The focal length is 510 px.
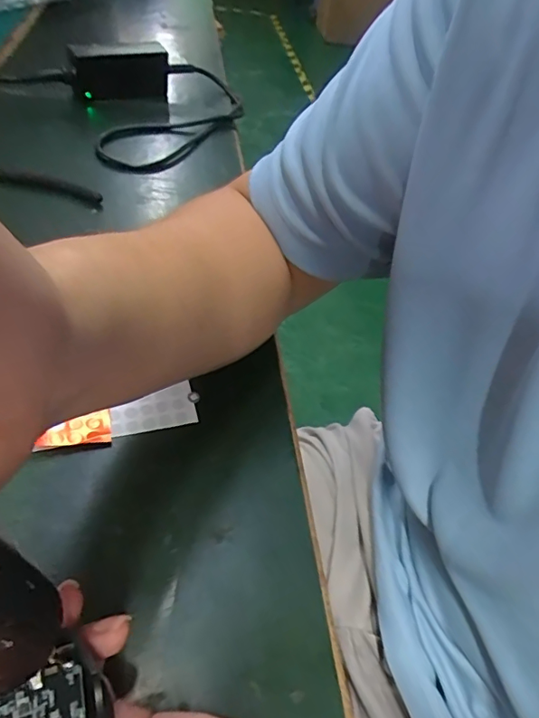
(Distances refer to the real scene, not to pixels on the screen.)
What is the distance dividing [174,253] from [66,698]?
0.564ft

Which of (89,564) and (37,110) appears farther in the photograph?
(37,110)

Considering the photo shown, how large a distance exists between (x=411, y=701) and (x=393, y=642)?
3.3 centimetres

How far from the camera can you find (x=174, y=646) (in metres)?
0.234

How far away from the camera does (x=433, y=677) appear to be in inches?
12.82

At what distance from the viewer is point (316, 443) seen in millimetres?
482

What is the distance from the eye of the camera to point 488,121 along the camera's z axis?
216 millimetres

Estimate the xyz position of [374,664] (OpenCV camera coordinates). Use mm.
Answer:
(74, 214, 355)

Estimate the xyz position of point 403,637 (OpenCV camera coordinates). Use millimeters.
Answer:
(90, 186, 339)

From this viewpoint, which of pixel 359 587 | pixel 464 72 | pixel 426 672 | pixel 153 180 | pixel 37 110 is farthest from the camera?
pixel 37 110

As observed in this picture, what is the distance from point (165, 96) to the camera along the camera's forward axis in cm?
67.0

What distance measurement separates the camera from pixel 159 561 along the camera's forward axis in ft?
0.858

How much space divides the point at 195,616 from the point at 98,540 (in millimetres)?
64

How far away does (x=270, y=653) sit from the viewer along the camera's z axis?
24.0 cm

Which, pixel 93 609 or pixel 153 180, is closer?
pixel 93 609

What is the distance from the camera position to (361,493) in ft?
1.385

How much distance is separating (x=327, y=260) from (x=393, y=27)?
11.7 centimetres

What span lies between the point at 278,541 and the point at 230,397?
0.334 feet

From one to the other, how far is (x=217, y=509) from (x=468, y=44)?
25.3 centimetres

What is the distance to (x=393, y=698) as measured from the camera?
13.56 inches

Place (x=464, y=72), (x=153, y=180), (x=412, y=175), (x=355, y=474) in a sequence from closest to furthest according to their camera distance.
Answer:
(x=464, y=72) → (x=412, y=175) → (x=355, y=474) → (x=153, y=180)

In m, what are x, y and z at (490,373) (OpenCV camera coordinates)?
(0.118, 0.008, 0.272)

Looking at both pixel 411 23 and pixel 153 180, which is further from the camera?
pixel 153 180
